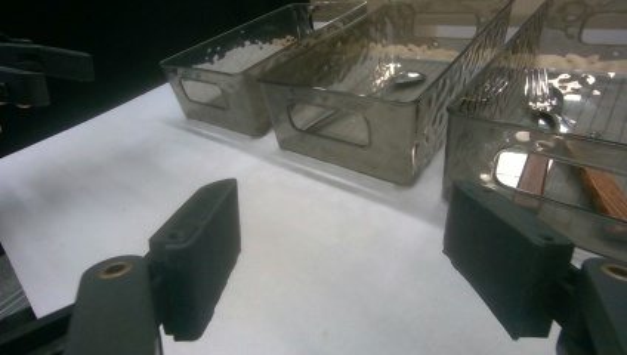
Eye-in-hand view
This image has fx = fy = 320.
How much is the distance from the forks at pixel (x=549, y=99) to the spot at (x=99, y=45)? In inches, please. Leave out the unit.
25.3
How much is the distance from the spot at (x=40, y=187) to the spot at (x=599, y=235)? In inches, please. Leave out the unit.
19.9
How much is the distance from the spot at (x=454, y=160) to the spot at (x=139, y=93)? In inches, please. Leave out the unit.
23.1
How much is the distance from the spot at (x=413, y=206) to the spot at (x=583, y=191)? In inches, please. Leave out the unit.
4.6
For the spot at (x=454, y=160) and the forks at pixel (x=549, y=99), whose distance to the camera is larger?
forks at pixel (x=549, y=99)
